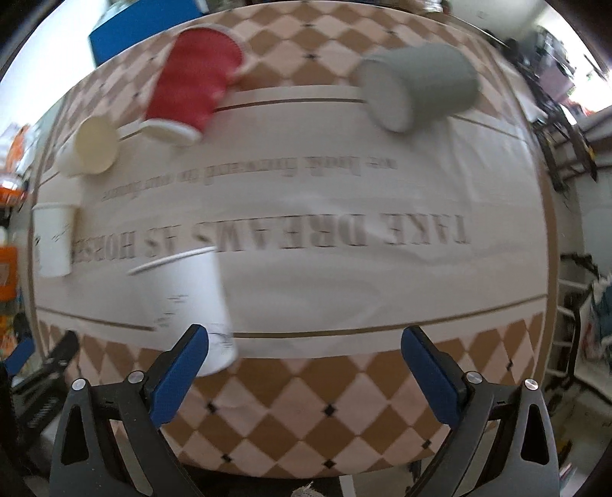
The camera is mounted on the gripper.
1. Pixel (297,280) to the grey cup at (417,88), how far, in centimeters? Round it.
Estimated: 19 cm.
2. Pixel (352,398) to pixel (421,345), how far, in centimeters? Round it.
Estimated: 14 cm.
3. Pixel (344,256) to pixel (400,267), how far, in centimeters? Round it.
Estimated: 5 cm.
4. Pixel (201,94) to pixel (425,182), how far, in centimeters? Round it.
Estimated: 22 cm.
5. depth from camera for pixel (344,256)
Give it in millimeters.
198 mm from the camera.
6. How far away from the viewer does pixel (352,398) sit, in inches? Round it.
8 in or so.
